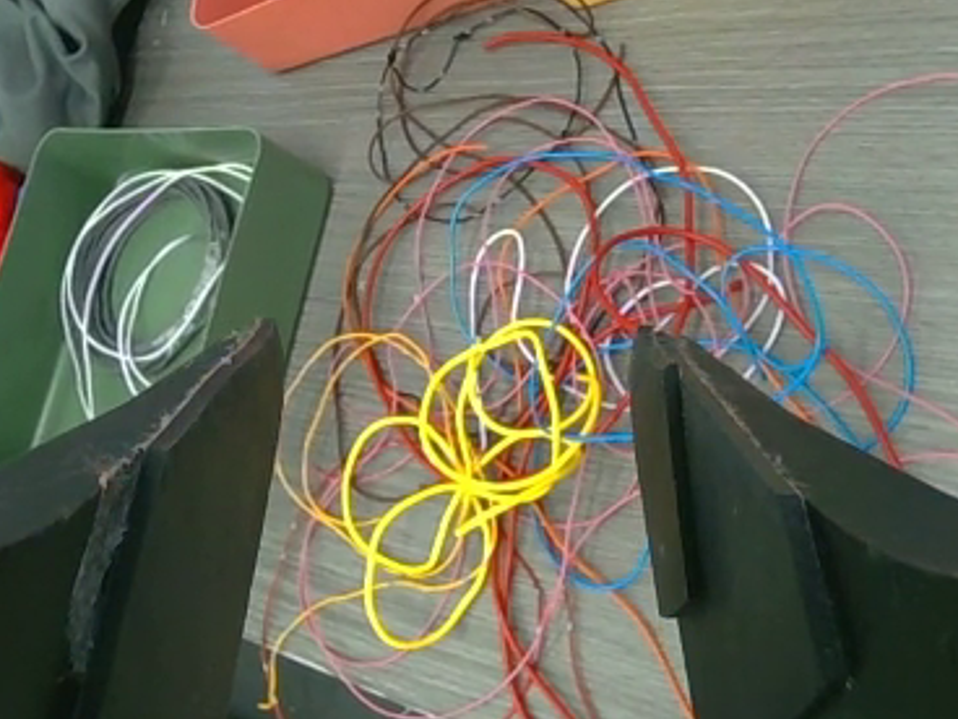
The TCP must translate sideways to align with the orange plastic tray at pixel 295,24, by nine centimetres to the left.
Along the gripper's pointing direction, the orange plastic tray at pixel 295,24 lies ahead of the fingertips by thirty-four centimetres.
